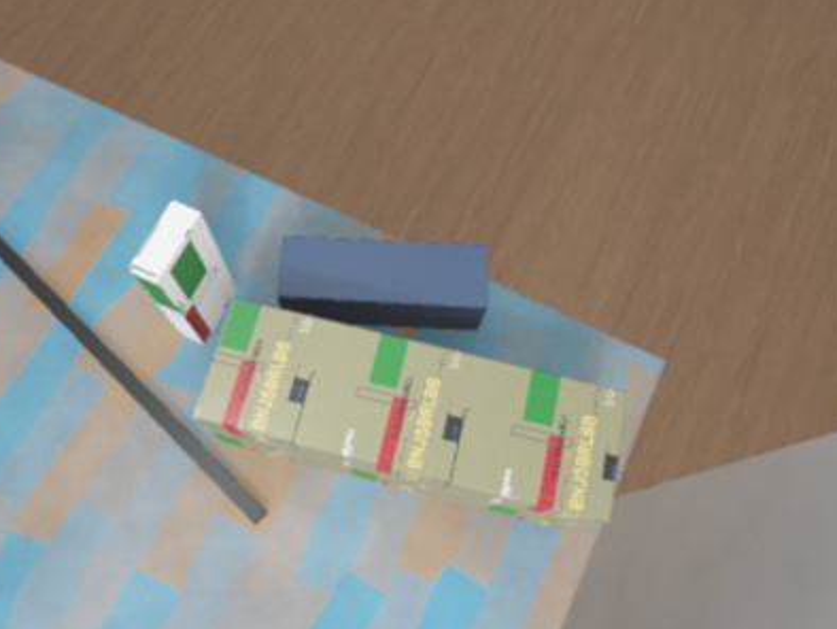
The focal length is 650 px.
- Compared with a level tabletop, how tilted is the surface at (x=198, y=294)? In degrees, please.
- 90°
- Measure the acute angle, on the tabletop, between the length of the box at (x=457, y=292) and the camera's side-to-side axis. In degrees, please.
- 1°
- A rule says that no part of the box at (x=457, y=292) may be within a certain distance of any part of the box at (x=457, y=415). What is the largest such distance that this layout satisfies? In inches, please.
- 0.6 in
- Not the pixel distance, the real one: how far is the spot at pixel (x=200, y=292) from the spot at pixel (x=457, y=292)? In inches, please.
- 5.3 in
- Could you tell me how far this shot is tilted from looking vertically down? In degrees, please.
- 22°
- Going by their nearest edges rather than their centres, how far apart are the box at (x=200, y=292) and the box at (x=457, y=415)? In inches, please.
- 1.0 in
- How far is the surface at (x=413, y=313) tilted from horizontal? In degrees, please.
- 89°
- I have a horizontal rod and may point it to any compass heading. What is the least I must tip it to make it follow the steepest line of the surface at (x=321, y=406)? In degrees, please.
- 0°
